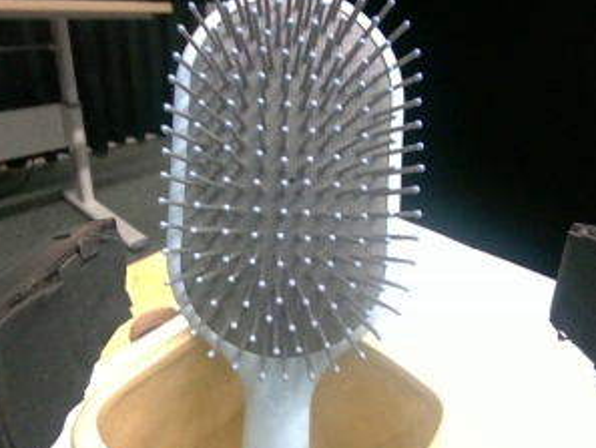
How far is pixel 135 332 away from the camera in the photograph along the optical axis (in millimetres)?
288

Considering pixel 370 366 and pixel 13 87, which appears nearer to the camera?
pixel 370 366

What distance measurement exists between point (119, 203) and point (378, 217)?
5.736 ft

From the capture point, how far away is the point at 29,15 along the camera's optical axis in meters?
0.821

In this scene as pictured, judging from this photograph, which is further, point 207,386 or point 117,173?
point 117,173

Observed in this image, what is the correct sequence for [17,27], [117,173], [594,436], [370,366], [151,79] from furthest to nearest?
[151,79]
[117,173]
[17,27]
[594,436]
[370,366]

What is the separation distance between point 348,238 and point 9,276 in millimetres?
78

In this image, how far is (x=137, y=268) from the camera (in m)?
0.378

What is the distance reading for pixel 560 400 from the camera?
0.872 ft

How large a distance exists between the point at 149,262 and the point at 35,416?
0.336 meters

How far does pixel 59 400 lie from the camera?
69 millimetres

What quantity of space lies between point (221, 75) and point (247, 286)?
0.184ft

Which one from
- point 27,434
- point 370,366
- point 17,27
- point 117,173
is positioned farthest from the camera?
point 117,173

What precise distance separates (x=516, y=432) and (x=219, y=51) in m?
0.252

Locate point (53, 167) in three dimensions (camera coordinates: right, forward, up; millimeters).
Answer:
(-1093, 1931, 251)

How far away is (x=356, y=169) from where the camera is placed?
0.389 feet

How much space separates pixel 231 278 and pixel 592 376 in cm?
28.4

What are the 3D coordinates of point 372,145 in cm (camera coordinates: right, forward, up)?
(2.0, 11.9, 2.1)

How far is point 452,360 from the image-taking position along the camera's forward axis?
287 millimetres

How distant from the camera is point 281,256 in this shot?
0.386ft

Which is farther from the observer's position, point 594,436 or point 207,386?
point 594,436

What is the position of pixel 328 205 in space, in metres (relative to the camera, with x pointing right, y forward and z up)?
(0.008, 0.118, 0.005)

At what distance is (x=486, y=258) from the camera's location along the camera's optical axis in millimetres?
400
